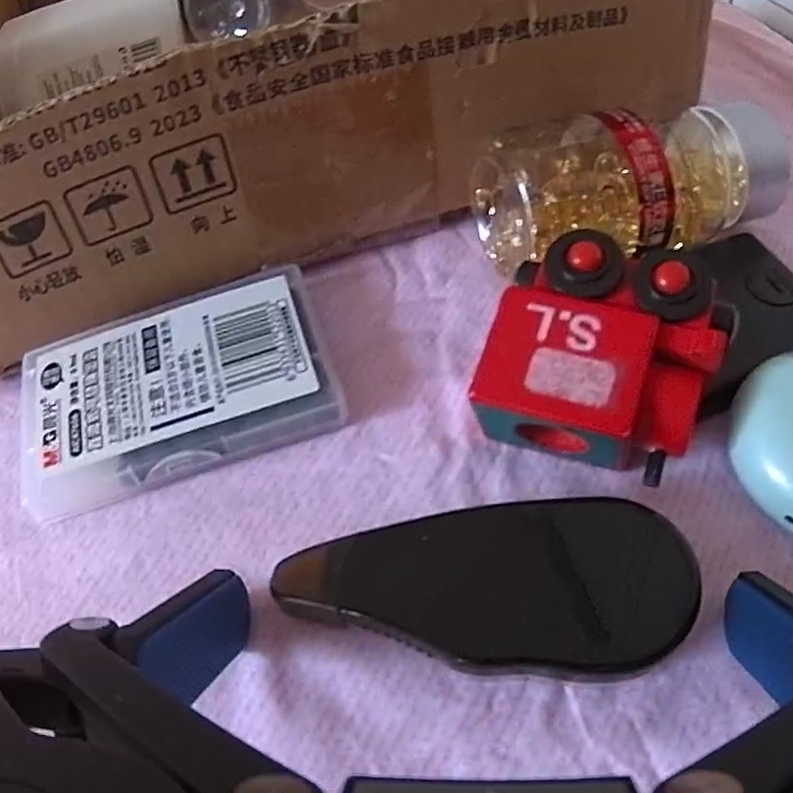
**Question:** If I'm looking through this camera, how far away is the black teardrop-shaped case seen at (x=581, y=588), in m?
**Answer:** 0.143 m

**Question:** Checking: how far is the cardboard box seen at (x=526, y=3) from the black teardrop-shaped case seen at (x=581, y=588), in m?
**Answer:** 0.149 m

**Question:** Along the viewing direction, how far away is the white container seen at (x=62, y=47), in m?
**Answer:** 0.232 m

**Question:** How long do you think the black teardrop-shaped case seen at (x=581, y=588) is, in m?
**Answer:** 0.088 m

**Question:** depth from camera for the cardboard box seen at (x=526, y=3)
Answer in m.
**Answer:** 0.176 m

